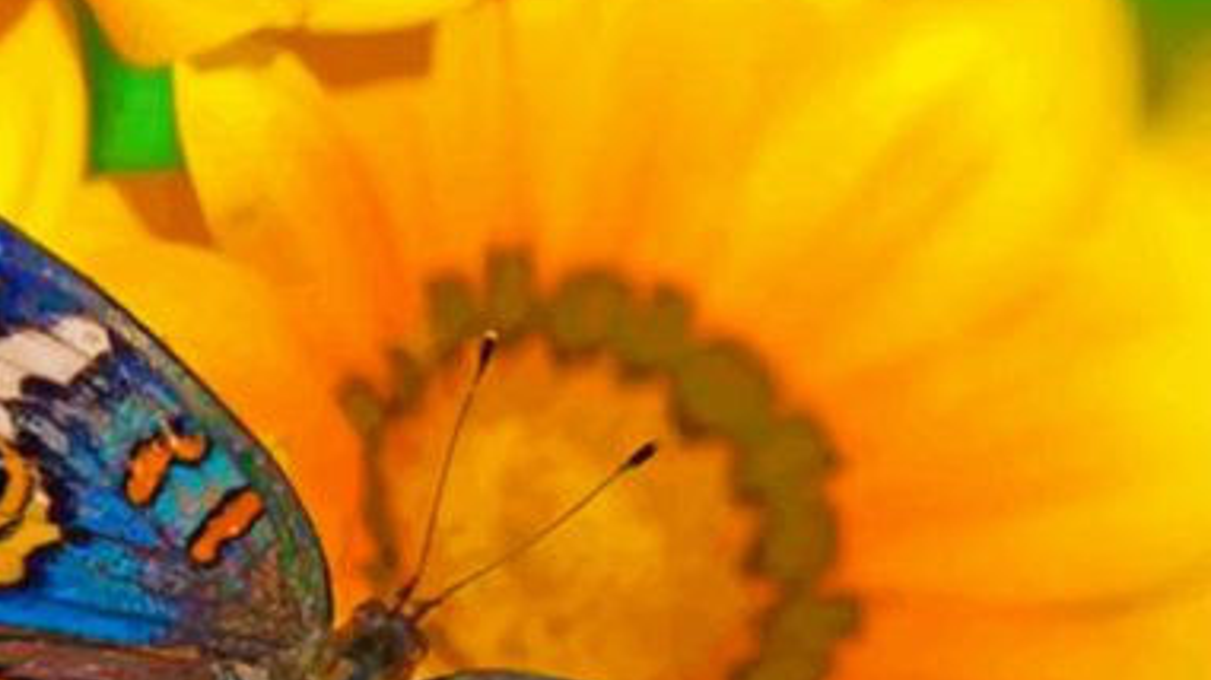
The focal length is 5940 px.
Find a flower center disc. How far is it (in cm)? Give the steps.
Position in the image: (649, 541)
Edges: (395, 357), (827, 662)
Size in the image = √((827 − 395)² + (662 − 357)²) = 529 px
Real size ≈ 2.2 cm
Depth = focal length × real size / size in the image = 5940 × 2.2 / 529 = 24.7 cm
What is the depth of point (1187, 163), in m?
0.243
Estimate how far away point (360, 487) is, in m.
0.241
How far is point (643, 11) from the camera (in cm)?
24.0
